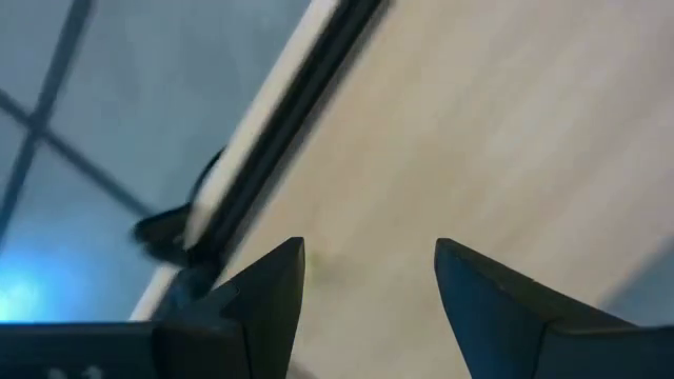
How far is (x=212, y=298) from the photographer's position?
67 millimetres

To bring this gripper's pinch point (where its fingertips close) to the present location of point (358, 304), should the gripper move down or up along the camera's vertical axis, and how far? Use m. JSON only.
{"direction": "down", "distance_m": 0.056}

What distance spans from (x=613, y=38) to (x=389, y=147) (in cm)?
12.4

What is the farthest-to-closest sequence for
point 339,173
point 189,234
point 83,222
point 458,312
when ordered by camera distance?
point 83,222 > point 189,234 > point 339,173 > point 458,312

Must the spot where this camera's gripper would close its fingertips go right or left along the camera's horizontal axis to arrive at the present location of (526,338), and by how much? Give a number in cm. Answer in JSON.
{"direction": "right", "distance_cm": 2.4}

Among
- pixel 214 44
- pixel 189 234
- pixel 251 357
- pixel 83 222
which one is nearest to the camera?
pixel 251 357

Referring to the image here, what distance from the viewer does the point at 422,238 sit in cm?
20.9

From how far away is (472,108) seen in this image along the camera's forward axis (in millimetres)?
189

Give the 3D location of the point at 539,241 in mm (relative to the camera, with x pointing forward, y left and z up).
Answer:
(195, -115, -28)

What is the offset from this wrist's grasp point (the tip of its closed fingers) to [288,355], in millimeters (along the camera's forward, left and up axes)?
(-23, 23, -23)

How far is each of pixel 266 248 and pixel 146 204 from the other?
1.30 m

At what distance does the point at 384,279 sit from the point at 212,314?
171mm

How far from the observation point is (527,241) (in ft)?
0.65

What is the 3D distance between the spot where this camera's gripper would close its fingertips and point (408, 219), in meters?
0.10

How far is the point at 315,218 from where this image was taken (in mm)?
221

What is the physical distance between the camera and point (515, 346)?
0.07 m

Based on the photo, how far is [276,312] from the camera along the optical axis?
0.244 feet

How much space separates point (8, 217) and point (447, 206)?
6.585 feet

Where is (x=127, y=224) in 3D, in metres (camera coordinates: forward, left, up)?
(1.369, 0.858, -0.130)

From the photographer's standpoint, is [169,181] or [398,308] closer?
[398,308]

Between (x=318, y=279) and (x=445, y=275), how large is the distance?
0.476 ft

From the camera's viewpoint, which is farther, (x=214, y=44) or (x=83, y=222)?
(x=83, y=222)

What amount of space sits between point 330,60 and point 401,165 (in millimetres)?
84

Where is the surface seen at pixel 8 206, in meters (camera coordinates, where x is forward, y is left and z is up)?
(1.484, 1.454, -0.063)

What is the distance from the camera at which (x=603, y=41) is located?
0.17 meters

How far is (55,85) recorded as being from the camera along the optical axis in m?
1.30
